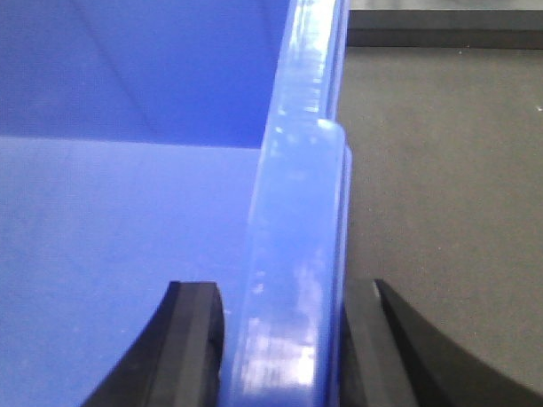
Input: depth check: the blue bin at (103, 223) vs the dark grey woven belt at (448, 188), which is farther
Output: The dark grey woven belt
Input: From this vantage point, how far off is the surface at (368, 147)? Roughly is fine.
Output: 72 centimetres
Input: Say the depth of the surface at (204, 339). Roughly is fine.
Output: 9 centimetres
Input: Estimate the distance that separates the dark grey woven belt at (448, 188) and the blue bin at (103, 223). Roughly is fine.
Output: 51 centimetres
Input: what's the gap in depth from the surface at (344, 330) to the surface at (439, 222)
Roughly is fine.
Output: 51 centimetres
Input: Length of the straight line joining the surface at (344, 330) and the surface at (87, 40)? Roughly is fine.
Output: 23 centimetres
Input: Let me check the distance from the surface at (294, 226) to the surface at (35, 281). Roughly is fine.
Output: 25 centimetres
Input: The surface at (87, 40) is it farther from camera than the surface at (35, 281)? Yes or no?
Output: No
